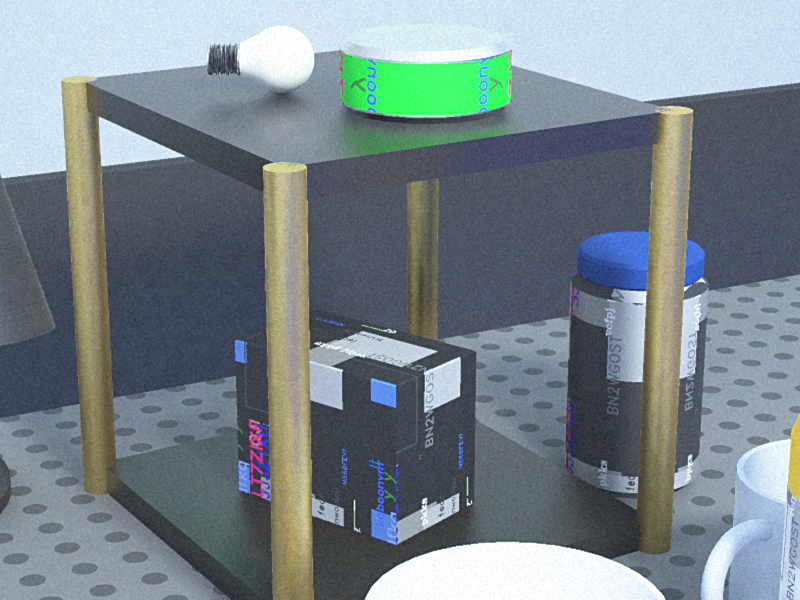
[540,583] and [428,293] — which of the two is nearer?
[540,583]

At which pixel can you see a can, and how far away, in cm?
(425,73), 87.3 cm

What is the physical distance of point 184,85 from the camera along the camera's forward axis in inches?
38.27

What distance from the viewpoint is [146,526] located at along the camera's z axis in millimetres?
1012

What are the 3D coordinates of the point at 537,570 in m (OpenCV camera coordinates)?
(0.066, 0.131, 0.891)

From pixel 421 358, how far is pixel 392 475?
0.065 metres

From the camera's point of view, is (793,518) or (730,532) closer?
(793,518)

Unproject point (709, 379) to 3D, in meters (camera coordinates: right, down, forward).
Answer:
(0.206, 0.053, 1.231)

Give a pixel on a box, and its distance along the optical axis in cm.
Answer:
(370, 425), 94.4 cm

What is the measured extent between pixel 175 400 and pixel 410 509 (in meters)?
0.284

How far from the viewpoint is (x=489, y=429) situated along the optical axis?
110.5 centimetres

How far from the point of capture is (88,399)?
1035 mm

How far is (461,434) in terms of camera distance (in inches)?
38.60

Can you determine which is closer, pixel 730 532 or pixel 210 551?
pixel 730 532

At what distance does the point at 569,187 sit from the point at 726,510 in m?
0.536

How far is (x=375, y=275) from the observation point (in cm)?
145.8

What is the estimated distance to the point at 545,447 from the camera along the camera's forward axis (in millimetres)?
1119

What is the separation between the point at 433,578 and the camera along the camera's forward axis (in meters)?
0.881

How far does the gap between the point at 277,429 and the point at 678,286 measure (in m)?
0.231
